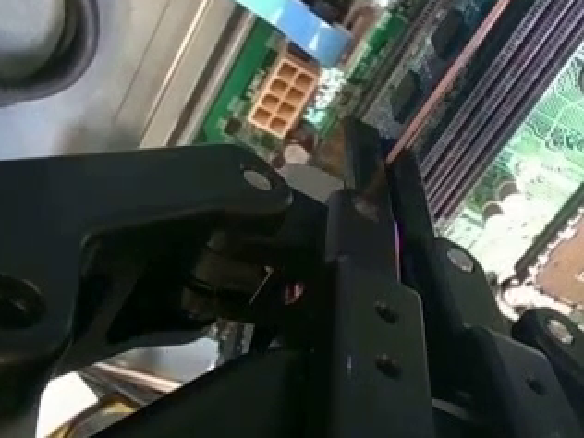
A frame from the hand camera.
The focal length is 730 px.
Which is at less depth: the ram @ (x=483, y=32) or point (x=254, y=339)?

point (x=254, y=339)

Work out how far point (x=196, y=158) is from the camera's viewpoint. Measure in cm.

10.9 cm

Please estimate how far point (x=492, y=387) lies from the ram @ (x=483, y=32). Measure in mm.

99 mm

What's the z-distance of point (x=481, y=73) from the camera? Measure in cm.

16.7 cm

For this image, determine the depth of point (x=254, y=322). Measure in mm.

114 mm

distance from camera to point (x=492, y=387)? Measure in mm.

88 mm

